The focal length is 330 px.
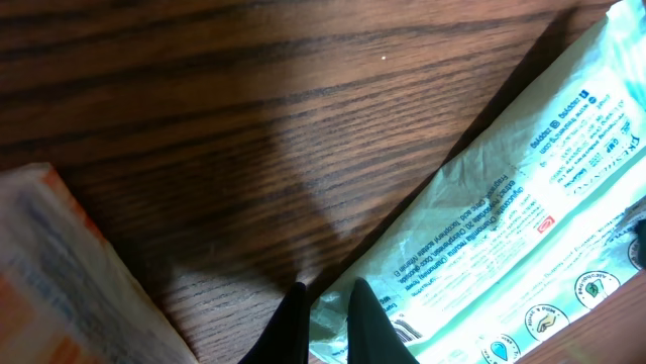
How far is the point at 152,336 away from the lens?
8.3 cm

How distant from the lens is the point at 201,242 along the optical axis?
8.1 cm

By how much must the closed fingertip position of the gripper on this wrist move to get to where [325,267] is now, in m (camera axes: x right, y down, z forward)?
(0.001, -0.008, 0.003)

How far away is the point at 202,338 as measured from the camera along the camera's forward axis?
0.311ft

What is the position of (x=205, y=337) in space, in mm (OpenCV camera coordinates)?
(-35, 45, 95)

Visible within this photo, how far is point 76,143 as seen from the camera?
0.06 m

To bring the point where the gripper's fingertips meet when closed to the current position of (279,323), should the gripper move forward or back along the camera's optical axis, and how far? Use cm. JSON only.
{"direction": "back", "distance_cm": 2.6}

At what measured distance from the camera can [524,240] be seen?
0.323ft

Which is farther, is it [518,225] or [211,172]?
[518,225]

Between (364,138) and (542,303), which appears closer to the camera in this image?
(364,138)

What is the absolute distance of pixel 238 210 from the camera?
0.08 metres

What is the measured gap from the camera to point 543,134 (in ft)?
0.28

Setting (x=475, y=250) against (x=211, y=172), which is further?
(x=475, y=250)

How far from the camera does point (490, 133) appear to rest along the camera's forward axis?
8.9cm

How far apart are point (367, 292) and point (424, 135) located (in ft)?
0.14

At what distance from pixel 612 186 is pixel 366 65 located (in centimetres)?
8.0

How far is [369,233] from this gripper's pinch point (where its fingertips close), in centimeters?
2.4

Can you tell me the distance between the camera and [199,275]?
0.09 metres

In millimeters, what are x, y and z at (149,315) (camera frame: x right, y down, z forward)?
(-44, 34, 82)

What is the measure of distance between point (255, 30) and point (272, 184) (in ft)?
0.11

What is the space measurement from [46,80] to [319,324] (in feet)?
0.29

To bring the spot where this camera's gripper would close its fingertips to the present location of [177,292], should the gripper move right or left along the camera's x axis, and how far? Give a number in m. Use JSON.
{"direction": "left", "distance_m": 0.037}

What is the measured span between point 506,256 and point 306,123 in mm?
74

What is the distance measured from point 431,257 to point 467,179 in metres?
0.03

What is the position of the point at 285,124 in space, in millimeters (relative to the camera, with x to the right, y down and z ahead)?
(-9, -13, 74)
